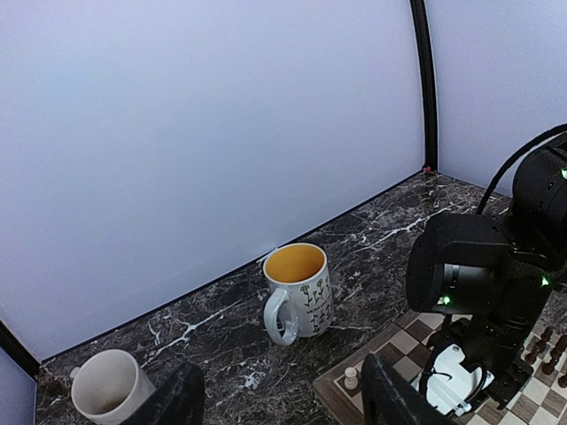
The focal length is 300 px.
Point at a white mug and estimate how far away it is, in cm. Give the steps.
Position in the image: (296, 272)
Opposite edges: (297, 243), (299, 335)
Span in pixels = √((299 - 297)² + (335 - 243)²) = 92 px
Physical span ≈ 13.6 cm
Depth = focal length × physical span / span in pixels = 300 × 13.6 / 92 = 44.3 cm
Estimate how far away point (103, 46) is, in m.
0.377
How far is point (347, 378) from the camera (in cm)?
31.6
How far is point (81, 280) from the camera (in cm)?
47.7
